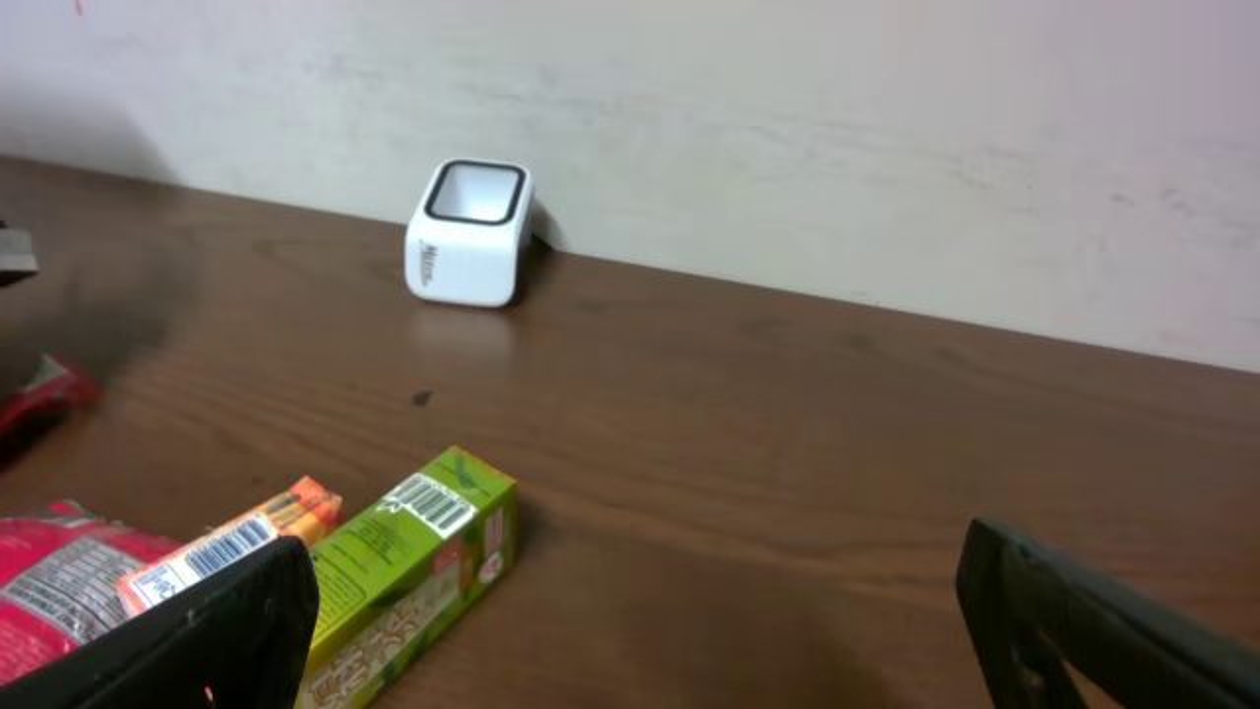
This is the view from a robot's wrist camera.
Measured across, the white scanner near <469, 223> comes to 90 millimeters.
